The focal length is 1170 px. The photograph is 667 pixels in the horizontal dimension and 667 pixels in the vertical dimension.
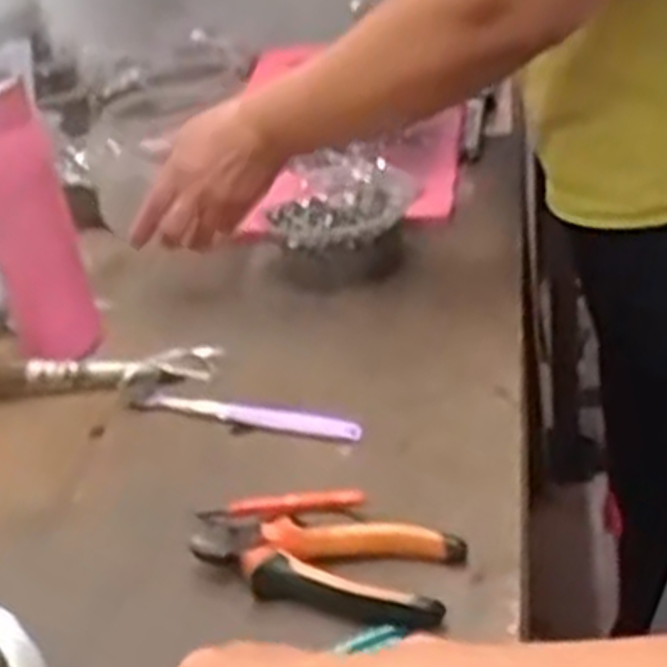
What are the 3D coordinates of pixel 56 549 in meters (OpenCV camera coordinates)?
(-0.169, 0.132, 0.722)

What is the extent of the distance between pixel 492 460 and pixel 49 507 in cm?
28.1

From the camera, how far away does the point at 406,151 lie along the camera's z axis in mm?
1143

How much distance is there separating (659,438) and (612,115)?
0.491m

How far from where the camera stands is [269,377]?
849mm

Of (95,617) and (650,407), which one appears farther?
(650,407)

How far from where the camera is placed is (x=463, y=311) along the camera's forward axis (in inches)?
34.83

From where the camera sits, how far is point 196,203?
0.929 meters

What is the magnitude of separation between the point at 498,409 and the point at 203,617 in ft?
0.775

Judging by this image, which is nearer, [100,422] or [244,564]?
[244,564]

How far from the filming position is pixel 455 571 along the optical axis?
637 millimetres

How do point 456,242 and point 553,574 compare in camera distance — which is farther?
point 553,574

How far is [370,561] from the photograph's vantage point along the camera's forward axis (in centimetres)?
64.3

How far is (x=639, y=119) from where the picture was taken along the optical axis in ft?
2.672

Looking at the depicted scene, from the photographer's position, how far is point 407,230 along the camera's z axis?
3.300 feet

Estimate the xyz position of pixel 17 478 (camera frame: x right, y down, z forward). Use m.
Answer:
(-0.208, 0.096, 0.781)

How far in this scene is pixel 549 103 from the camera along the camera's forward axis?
880mm

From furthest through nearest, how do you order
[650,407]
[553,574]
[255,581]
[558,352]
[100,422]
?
[558,352], [553,574], [650,407], [100,422], [255,581]

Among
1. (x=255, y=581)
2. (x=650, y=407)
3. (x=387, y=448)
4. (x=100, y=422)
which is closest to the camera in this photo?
(x=255, y=581)

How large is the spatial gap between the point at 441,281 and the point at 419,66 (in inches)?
8.69

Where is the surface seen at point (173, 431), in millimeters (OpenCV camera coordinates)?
(-108, 66, 796)

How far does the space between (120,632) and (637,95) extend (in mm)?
492

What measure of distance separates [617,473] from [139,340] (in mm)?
589
